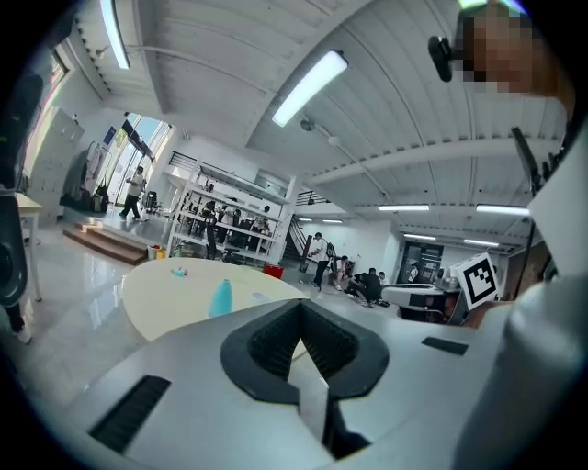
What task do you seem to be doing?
The gripper seems to be facing a table with a few small items on it, but the exact task isn't clear.

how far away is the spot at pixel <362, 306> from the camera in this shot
Approx. 3.09 m.

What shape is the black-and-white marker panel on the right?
Roughly square

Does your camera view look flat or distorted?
Distorted, with a fisheye look and dark corners

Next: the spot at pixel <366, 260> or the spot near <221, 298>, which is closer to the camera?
The spot near <221, 298>.

